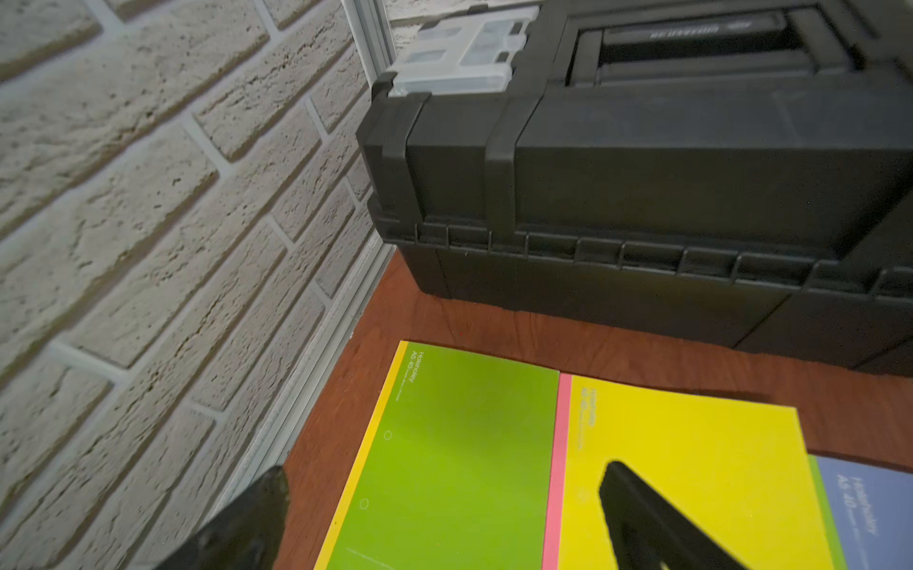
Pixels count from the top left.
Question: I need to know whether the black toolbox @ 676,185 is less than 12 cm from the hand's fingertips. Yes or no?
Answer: no

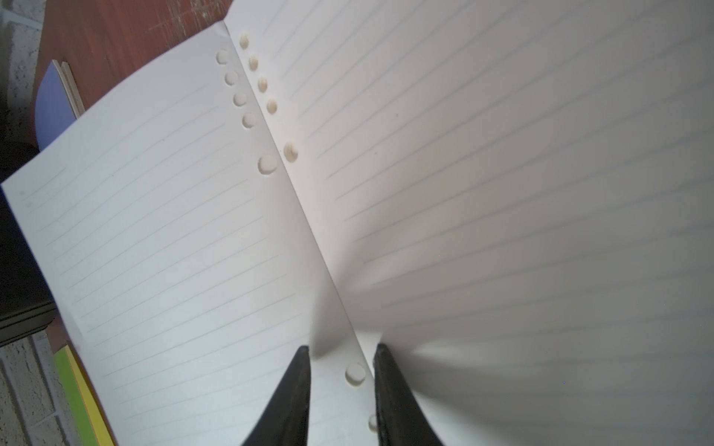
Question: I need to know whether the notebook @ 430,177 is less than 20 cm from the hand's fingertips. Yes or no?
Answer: yes

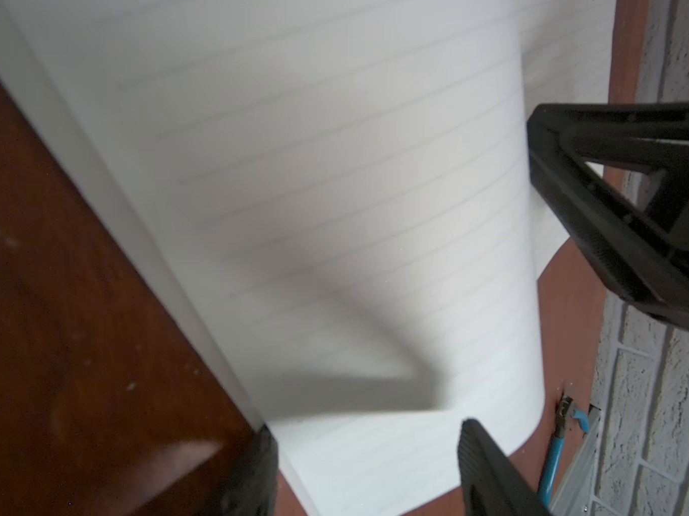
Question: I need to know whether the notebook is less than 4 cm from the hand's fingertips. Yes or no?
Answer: no

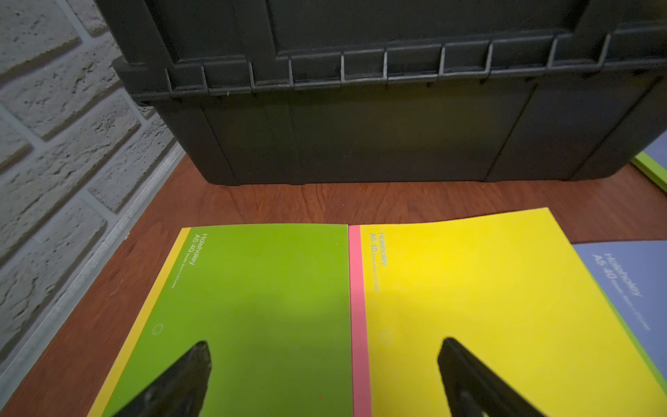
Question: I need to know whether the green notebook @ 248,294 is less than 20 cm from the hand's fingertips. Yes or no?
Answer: yes

